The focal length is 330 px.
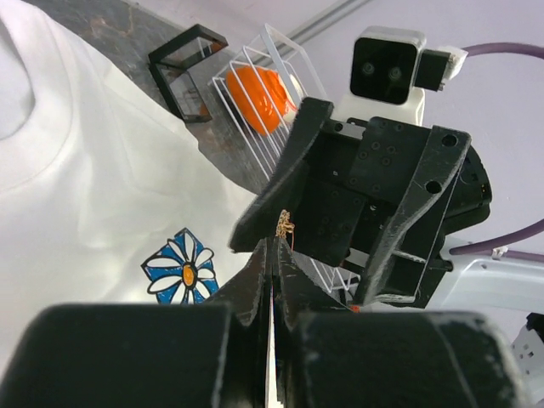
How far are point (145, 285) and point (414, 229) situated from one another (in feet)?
0.601

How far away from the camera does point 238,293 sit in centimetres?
8.7

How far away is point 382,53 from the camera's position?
0.212 metres

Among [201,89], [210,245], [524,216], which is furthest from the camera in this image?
[524,216]

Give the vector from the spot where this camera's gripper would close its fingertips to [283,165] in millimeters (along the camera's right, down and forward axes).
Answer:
(5, -41, 37)

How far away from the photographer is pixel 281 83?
0.528m

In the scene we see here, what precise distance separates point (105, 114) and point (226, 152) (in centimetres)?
21.0

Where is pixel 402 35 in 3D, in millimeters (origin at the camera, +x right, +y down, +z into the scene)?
(78, -106, 205)

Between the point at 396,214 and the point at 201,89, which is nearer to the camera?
the point at 396,214

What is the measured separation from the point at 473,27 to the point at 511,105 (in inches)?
7.01

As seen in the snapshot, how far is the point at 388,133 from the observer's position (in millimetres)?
204

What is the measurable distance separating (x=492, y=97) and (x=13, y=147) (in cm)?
80.4

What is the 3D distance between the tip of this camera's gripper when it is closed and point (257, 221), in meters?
0.018

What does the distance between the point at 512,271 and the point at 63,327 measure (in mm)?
372

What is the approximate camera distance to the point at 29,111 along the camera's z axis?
0.695 ft

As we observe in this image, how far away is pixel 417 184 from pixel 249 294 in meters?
0.121

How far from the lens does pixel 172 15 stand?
1.577 ft

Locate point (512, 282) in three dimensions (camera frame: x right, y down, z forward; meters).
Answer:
(0.225, 0.073, 0.313)

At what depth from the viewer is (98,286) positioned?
0.206 m

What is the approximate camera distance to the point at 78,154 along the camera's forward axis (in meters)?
0.227

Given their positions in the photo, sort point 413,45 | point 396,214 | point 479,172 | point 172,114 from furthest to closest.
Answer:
point 172,114
point 479,172
point 413,45
point 396,214

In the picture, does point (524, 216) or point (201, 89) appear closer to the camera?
point (201, 89)

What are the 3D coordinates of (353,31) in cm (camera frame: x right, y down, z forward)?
(16.9, -38.6, 73.5)

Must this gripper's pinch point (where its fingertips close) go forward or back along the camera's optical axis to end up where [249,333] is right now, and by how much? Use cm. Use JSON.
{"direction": "back", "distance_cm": 10.6}

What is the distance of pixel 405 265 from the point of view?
0.185 meters

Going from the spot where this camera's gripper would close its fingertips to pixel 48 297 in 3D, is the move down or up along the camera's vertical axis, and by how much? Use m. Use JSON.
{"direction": "down", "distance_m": 0.031}

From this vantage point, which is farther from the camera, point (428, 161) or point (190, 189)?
point (190, 189)
